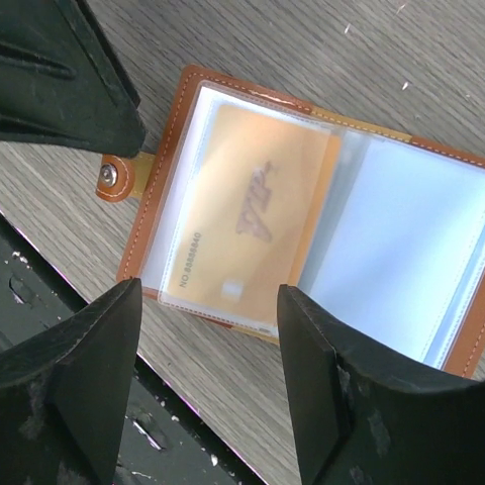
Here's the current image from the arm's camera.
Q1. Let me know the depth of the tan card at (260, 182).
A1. around 18.6 centimeters

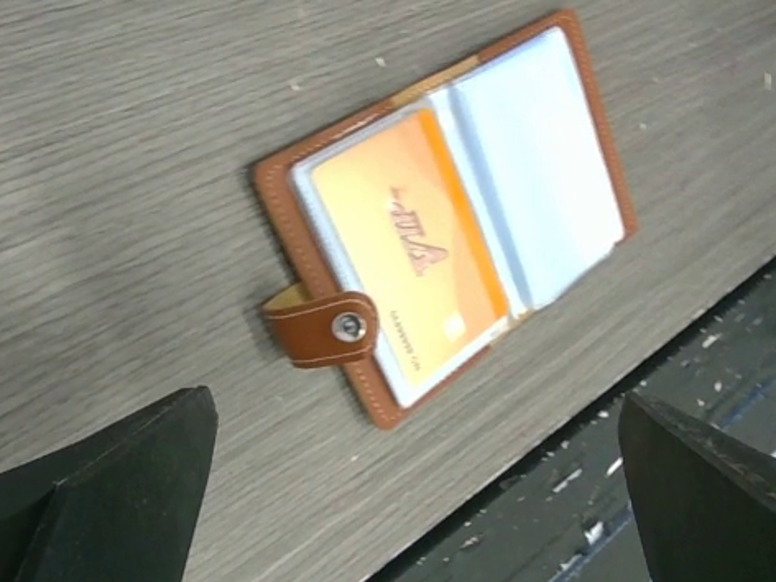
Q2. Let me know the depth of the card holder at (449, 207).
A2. around 25.8 centimeters

